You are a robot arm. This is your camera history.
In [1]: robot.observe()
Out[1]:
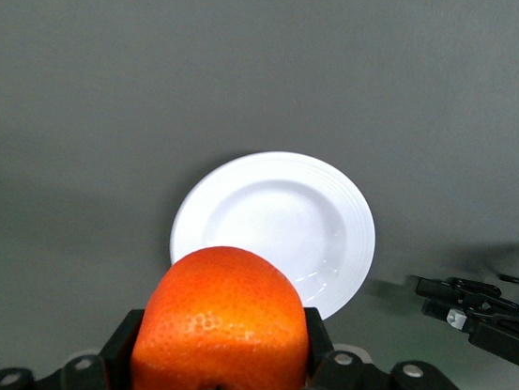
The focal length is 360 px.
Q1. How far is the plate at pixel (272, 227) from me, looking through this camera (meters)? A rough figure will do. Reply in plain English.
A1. It's about 0.40 m away.

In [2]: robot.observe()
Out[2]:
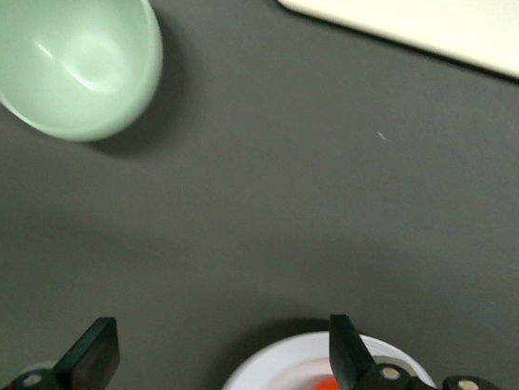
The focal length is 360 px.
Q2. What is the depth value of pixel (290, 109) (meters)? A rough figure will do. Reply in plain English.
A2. Somewhere near 0.33 m.

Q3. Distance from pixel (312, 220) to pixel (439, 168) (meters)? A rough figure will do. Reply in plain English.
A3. It comes to 0.12 m.

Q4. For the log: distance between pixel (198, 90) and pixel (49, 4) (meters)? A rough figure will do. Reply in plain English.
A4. Around 0.13 m, point to point.

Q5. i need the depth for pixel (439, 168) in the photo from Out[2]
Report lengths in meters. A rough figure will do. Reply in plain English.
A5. It's about 0.34 m away.

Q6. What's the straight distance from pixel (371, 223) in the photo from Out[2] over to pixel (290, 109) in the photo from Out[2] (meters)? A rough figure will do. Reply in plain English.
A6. Somewhere around 0.13 m.

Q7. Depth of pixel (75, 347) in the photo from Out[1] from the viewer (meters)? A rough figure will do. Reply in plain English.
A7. I'd estimate 0.45 m.

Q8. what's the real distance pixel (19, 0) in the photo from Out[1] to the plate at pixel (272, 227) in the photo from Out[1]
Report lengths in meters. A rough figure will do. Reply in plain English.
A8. It comes to 0.33 m.

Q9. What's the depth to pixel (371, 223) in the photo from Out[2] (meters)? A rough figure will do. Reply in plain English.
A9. Depth: 0.35 m.

